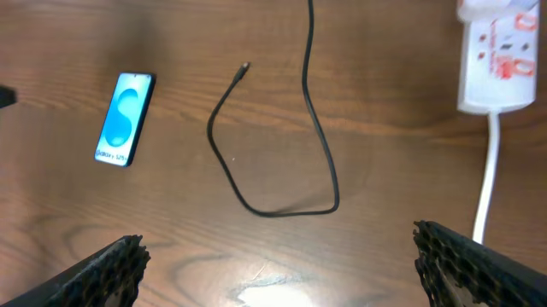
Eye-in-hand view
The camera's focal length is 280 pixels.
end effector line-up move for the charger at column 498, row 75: right by 24.3 cm / up by 2.4 cm
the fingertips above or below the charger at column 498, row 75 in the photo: below
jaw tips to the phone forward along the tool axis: 34.9 cm
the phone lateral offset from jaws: left by 24.2 cm
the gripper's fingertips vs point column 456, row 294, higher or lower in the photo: higher
